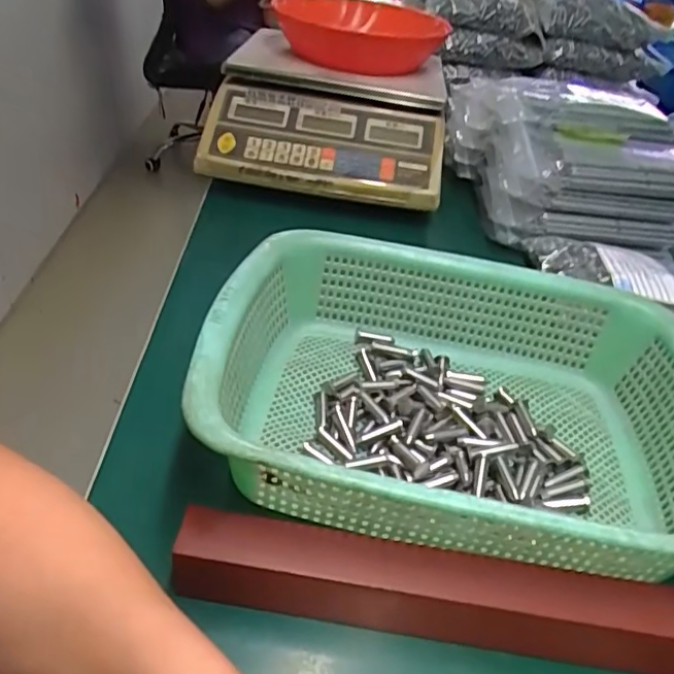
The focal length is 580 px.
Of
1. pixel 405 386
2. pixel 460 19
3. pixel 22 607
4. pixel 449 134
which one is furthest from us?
pixel 460 19

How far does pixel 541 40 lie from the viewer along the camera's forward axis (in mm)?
843

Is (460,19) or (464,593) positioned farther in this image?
(460,19)

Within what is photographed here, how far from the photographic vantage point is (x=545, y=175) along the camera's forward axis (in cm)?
54.6

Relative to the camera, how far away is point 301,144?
577 mm

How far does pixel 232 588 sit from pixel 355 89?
521 millimetres

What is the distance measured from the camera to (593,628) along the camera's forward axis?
10.27 inches

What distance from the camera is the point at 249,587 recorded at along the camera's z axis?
0.269m

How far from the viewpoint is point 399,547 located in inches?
10.80

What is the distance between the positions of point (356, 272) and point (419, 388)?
0.095 meters

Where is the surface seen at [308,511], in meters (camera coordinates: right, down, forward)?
(-0.014, 0.089, 0.295)

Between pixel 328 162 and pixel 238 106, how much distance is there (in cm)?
10.5

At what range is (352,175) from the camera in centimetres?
59.3

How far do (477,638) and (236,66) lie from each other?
20.26 inches

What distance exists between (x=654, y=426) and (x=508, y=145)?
342 millimetres

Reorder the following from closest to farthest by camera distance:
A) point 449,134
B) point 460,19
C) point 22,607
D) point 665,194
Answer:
point 22,607 → point 665,194 → point 449,134 → point 460,19

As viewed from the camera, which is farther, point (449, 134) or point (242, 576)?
point (449, 134)

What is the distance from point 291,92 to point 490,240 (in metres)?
0.252

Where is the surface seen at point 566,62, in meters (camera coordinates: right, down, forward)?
(0.337, -0.403, 0.854)

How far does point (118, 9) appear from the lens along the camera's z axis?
1350mm

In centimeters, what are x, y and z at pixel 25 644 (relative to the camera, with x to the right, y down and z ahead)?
(-11.7, 11.5, 21.8)

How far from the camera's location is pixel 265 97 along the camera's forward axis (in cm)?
58.1

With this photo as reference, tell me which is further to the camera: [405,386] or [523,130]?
[523,130]
